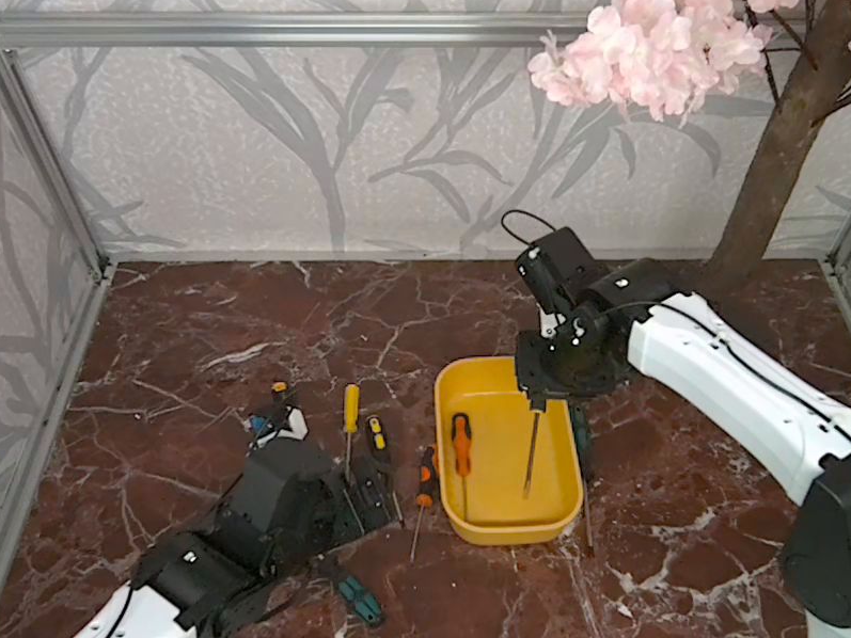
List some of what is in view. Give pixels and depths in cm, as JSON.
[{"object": "yellow handle screwdriver", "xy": [351, 399], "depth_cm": 104.7}, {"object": "small orange black screwdriver", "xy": [428, 460], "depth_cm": 98.5}]
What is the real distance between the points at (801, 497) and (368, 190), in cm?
80.5
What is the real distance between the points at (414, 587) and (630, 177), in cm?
66.4
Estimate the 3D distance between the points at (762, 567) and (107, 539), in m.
0.77
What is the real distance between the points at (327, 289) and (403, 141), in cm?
25.2
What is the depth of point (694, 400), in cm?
60.1
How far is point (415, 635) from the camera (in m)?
0.86
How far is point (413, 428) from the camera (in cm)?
103.5
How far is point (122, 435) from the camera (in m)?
1.03
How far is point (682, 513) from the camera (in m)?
0.96
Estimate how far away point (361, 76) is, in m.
1.04
